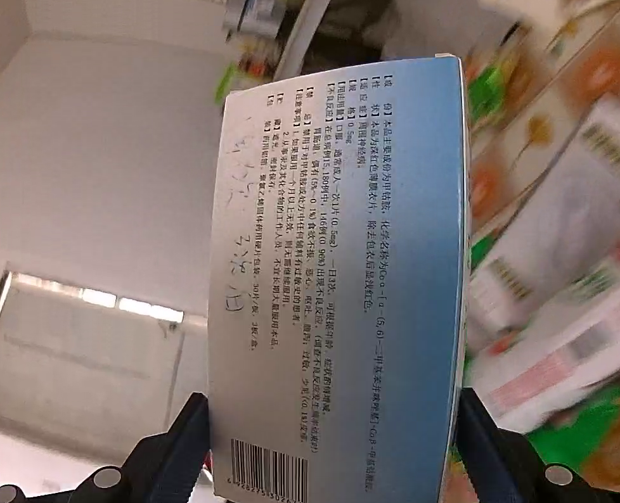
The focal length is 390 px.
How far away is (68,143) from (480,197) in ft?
7.498

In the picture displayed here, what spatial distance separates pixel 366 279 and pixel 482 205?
0.954 ft

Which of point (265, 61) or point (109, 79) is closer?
point (265, 61)

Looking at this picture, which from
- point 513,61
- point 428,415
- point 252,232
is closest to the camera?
point 428,415

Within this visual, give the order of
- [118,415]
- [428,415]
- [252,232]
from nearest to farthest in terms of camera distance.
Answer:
[428,415] < [252,232] < [118,415]

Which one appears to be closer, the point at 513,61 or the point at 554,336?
the point at 554,336

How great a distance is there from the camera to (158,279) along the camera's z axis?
1.856 meters

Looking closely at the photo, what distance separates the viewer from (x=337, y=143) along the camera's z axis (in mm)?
89

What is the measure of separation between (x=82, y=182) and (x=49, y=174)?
0.227 metres

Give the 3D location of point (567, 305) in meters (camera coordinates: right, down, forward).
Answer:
(0.116, 0.021, 0.147)

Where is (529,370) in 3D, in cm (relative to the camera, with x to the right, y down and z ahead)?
(9.7, 5.1, 14.7)

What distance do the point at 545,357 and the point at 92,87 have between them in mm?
2678

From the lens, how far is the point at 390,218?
0.267 feet

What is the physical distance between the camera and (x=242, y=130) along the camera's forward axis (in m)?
0.103

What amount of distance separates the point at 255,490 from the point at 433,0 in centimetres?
144.5

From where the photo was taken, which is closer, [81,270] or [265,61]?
[265,61]

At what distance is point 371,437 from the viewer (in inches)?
3.15

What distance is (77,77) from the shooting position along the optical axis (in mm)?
2046

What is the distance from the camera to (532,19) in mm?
296

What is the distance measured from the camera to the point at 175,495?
0.076 meters

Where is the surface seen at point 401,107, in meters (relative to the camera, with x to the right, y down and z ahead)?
(0.020, -0.033, 0.082)

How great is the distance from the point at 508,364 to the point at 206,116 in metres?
2.352

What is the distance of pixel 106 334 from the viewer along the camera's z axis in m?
1.826
